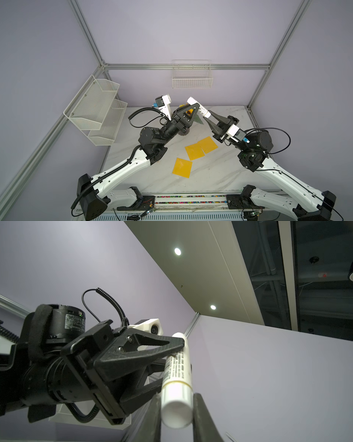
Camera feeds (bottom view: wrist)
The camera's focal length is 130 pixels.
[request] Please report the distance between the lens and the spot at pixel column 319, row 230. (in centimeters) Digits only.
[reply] 160.8
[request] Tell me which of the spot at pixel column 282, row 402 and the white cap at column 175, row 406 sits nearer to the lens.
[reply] white cap at column 175, row 406
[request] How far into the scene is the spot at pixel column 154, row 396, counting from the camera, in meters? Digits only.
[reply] 0.091
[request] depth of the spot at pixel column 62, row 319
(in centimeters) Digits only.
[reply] 17.3
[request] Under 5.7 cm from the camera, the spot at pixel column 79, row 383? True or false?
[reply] False
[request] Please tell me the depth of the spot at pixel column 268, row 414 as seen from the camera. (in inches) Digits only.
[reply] 19.5
